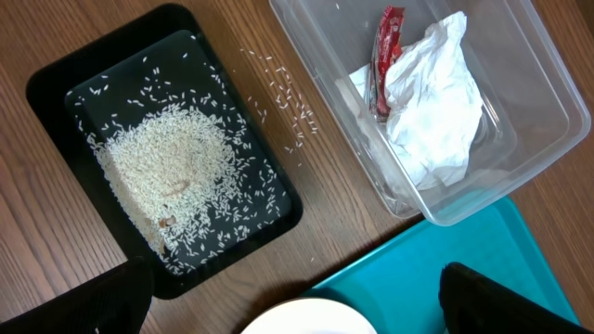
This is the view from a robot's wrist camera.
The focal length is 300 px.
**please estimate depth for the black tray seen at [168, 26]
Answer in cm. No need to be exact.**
I'd say 33 centimeters.

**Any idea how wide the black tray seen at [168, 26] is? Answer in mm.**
194 millimeters or so.

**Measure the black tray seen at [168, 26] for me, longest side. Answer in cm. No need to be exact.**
It comes to about 28 centimeters.

